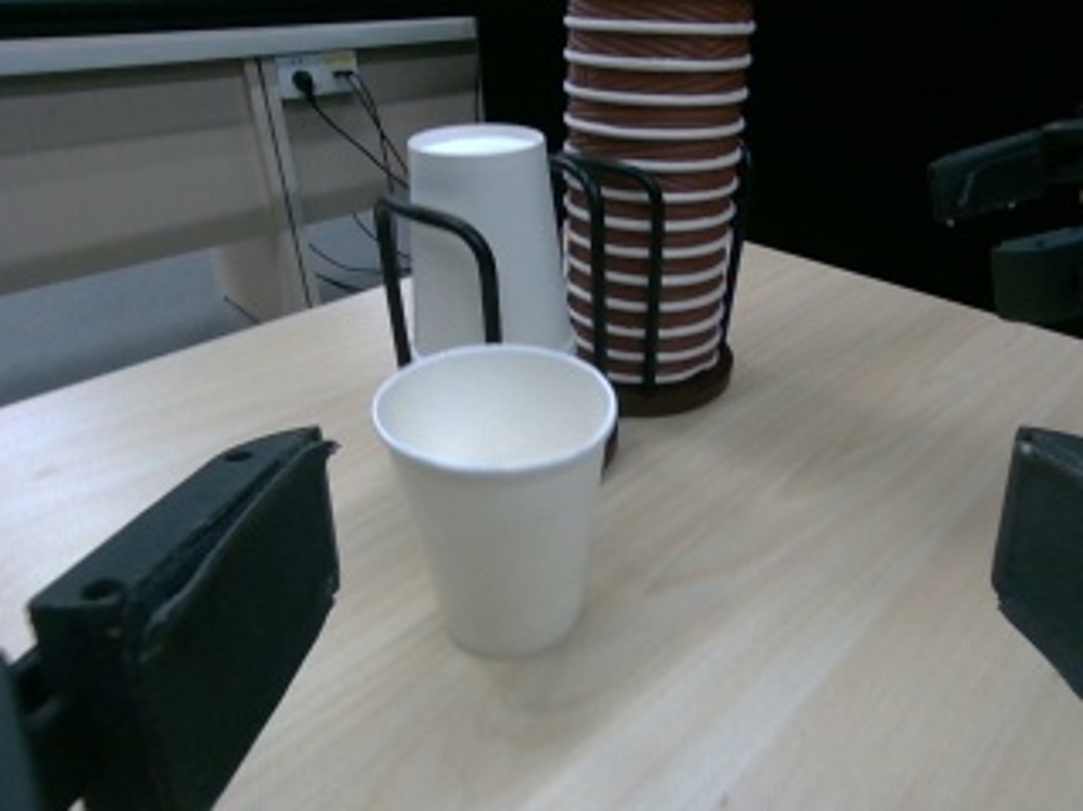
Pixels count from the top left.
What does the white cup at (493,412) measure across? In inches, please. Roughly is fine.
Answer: 2 in.
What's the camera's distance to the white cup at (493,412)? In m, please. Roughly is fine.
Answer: 0.27 m.
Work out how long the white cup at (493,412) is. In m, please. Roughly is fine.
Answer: 0.10 m.
